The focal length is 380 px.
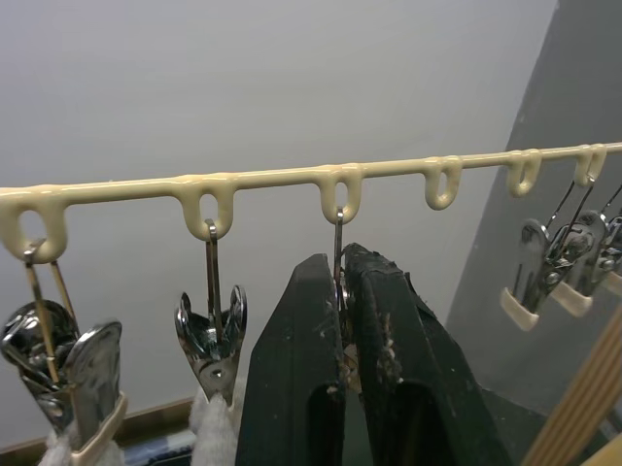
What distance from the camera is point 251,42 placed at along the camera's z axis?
0.591 meters

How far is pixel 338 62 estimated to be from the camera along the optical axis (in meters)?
0.657

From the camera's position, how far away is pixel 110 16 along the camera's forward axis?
0.510m

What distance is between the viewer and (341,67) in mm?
663

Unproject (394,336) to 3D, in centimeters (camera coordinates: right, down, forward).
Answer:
(1.4, 1.8, 6.4)

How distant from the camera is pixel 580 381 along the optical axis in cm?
45.8

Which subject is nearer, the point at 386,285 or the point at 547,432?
the point at 386,285

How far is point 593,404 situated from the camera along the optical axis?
17.78 inches

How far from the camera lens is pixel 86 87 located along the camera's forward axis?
536mm

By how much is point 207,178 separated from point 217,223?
0.016 meters

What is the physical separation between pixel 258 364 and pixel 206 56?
603 mm

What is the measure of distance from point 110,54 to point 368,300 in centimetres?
59.5

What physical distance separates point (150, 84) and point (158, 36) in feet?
0.224

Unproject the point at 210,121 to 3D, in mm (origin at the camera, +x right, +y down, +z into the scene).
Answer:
(-159, -174, 622)

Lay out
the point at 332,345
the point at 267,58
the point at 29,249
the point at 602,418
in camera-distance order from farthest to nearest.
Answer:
the point at 267,58 > the point at 602,418 > the point at 29,249 > the point at 332,345

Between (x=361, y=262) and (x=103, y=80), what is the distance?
0.586 meters

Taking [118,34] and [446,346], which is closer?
[446,346]

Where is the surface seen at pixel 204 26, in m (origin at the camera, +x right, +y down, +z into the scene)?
(-0.152, -0.295, 0.558)

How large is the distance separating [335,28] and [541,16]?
0.457m

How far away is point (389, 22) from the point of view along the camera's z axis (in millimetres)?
658

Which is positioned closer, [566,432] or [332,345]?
[332,345]

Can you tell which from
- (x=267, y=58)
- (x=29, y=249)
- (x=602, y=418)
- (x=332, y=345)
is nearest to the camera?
(x=332, y=345)

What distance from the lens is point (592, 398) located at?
1.479ft
